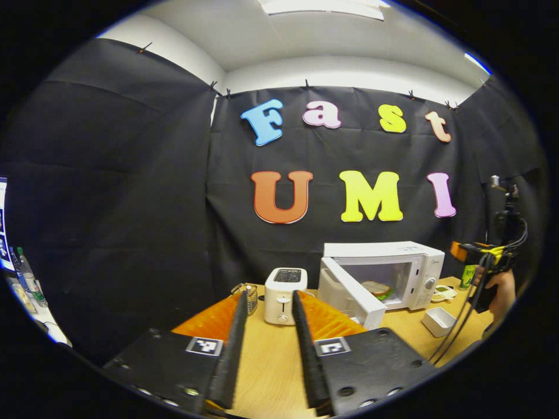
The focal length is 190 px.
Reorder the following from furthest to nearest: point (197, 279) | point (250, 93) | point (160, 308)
1. point (250, 93)
2. point (197, 279)
3. point (160, 308)

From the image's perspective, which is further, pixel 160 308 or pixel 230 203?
pixel 230 203

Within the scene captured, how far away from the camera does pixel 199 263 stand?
2.704 ft

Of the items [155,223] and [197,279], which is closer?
[155,223]

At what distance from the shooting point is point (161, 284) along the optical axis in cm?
62.8

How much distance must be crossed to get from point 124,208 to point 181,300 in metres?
0.55

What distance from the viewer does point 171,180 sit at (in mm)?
724

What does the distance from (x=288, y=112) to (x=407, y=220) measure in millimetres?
988

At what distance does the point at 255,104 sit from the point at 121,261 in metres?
1.23

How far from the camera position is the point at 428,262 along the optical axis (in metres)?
0.41

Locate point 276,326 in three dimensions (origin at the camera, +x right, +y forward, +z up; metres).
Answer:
(-0.005, 0.461, -0.404)

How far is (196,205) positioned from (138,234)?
33.7 centimetres

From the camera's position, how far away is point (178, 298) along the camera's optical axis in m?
0.69

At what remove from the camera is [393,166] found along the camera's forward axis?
0.87 metres

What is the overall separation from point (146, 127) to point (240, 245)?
2.629 ft

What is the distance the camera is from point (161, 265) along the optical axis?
646 millimetres

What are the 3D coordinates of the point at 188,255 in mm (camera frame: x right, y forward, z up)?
(-428, 776, -247)

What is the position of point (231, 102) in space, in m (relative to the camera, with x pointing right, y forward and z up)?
(-0.323, 1.055, 0.838)

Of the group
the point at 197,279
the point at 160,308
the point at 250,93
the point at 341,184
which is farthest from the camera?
the point at 250,93

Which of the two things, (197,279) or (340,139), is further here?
(340,139)

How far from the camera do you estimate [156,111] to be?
2.021 feet

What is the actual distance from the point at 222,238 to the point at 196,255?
180 millimetres

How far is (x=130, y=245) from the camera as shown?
1.768ft
